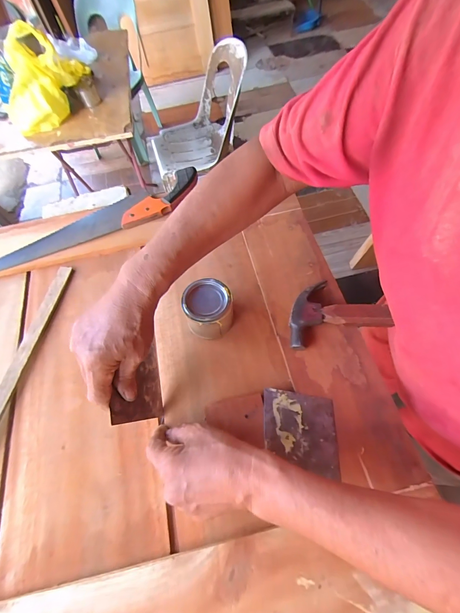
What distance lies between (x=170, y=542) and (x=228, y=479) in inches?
5.34

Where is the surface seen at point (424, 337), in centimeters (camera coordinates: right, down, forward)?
(22.1, 3.5, 33.4)

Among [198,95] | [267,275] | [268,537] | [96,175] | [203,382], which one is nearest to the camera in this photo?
[268,537]

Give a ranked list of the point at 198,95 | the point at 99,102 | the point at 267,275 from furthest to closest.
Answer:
the point at 198,95 > the point at 99,102 > the point at 267,275

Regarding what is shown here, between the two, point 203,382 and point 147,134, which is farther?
point 147,134

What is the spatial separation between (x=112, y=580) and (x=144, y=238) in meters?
0.48

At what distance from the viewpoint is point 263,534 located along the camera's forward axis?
0.34 m

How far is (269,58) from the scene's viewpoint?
7.214ft

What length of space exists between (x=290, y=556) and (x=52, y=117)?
1221 millimetres

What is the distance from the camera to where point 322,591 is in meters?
0.31

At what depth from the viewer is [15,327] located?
494mm

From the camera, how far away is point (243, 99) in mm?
2039

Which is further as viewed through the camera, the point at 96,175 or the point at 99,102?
the point at 96,175

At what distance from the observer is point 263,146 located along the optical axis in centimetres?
32.2

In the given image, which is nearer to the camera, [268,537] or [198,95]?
[268,537]

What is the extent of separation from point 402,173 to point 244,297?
11.30 inches

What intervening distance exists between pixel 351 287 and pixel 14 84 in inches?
62.59

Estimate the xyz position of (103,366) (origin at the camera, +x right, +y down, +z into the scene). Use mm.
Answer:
(-132, 62, 310)

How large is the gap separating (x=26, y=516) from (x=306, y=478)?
0.35 metres

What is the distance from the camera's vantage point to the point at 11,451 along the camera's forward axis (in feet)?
1.32

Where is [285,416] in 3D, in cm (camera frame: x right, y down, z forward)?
(7.2, 14.3, 38.9)

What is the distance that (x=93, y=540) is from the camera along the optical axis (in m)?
0.35

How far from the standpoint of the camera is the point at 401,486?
1.141 feet
